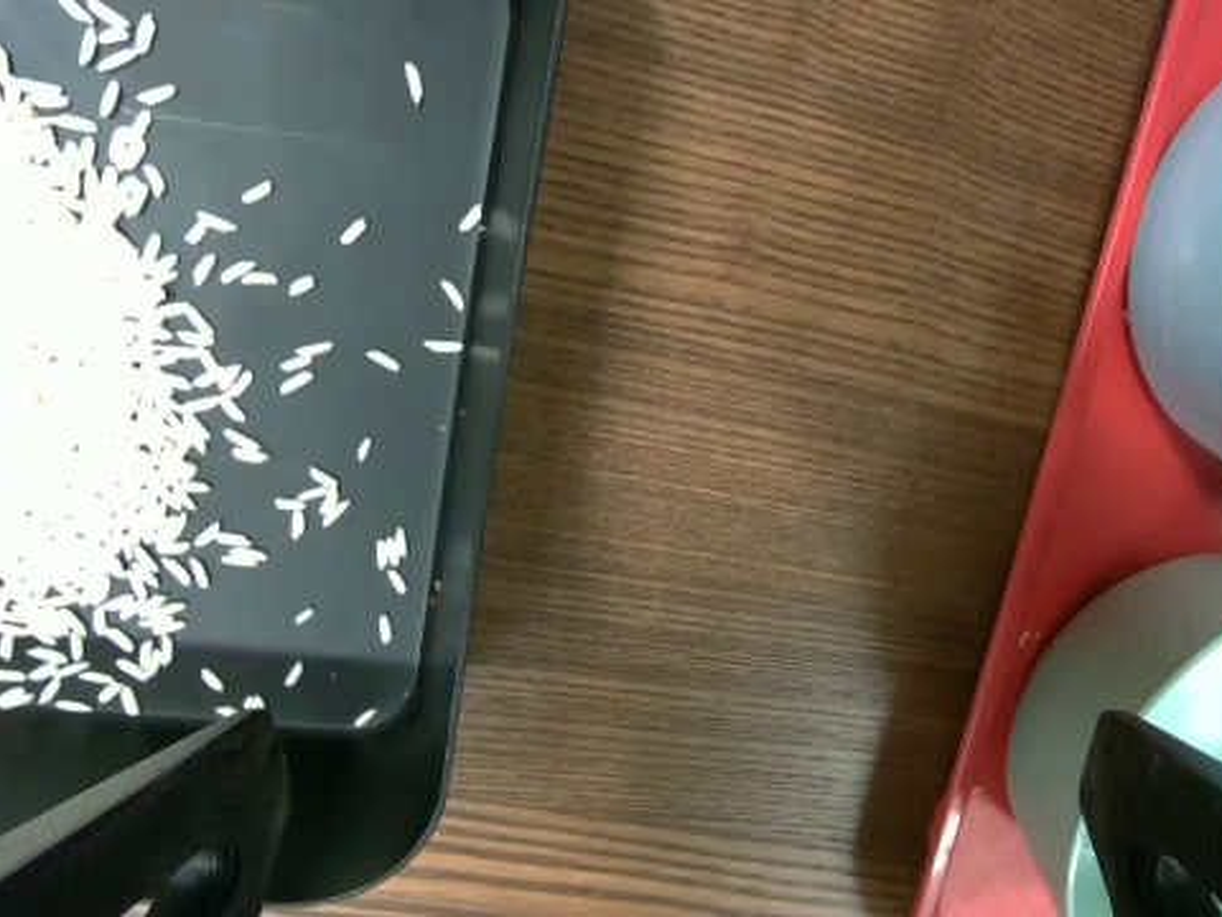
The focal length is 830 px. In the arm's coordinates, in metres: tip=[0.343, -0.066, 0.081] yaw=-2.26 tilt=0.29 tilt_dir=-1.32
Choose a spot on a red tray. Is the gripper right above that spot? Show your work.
Red tray: at (1139, 505)
Spot straight below the gripper: (615, 522)
Error right in the image ~ 0.131 m
Error up in the image ~ -0.001 m
Image right, in the arm's axes = (cos(yaw), sin(yaw)) = (cos(-2.26), sin(-2.26)) = (-0.636, -0.772)
Image up, in the arm's axes = (-sin(yaw), cos(yaw)) = (0.772, -0.636)
Move = error right * image right + error up * image up = 0.131 * (-0.636, -0.772) + (-0.001) * (0.772, -0.636) = (-0.084, -0.100) m
New position = tip + move = (0.343, -0.066) + (-0.084, -0.100) = (0.259, -0.166) m
Distance to move = sqrt((-0.084)**2 + (-0.100)**2) = 0.131 m
Lined up (within 0.02 m)? 0.131 >= 0.02, so no
